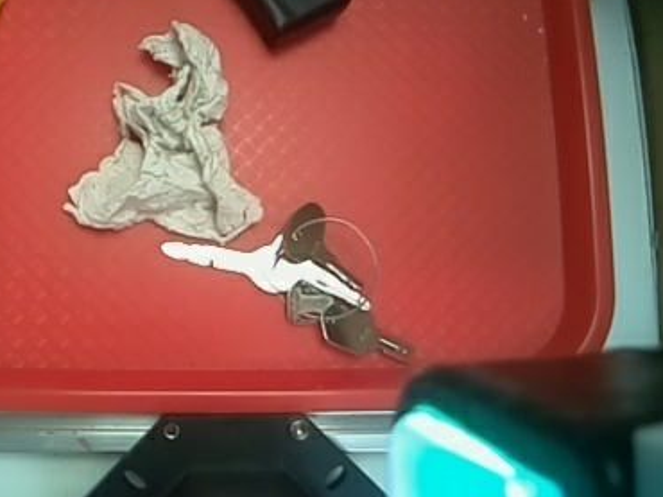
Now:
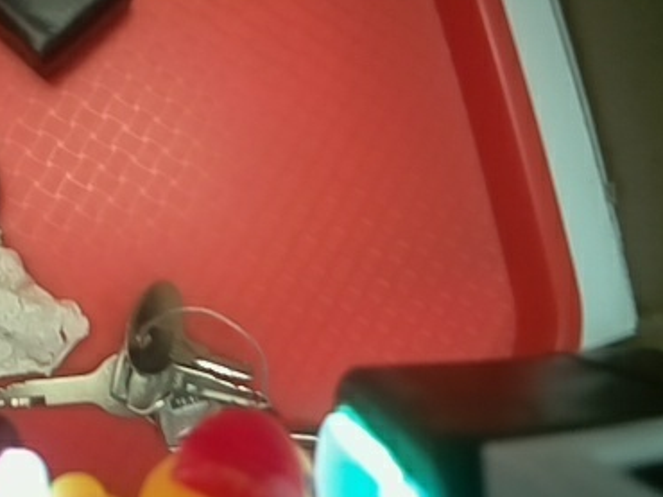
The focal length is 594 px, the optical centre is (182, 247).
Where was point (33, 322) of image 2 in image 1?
[232, 196]
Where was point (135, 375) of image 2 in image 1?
[281, 262]
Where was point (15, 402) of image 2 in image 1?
[191, 259]
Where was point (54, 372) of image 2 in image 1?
[227, 243]
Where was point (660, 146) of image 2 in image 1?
out of view
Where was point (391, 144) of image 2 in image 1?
[497, 156]
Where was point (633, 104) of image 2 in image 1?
out of view
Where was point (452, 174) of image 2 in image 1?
[536, 189]
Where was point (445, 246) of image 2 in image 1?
[520, 239]
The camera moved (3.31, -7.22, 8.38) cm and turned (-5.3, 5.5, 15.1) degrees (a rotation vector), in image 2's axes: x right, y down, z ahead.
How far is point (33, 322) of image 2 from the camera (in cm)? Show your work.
Match in image 1: (232, 196)
Lens distortion: small
Without the rotation = (232, 196) rotated by (5.3, -5.5, -15.1) degrees = (153, 137)
Parallax in y = 137 - 322 = -185 px
Pixels from centre = 137 - 247 = -110 px
Depth = (focal length * move down - pixels from centre * move ahead) / parallax = (594 * (-7.22) - (-110) * 8.38) / (-185) = (-4288.68 - (-921.8)) / (-185) = -3366.88 / (-185) = 18.2 cm
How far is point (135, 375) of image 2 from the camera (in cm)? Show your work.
Match in image 1: (281, 262)
Lens distortion: small
Without the rotation = (281, 262) rotated by (5.3, -5.5, -15.1) degrees = (217, 189)
Parallax in y = 189 - 375 = -186 px
Pixels from centre = 189 - 247 = -58 px
Depth = (focal length * move down - pixels from centre * move ahead) / parallax = (594 * (-7.22) - (-58) * 8.38) / (-186) = (-4288.68 - (-486.04)) / (-186) = -3802.64 / (-186) = 20.4 cm
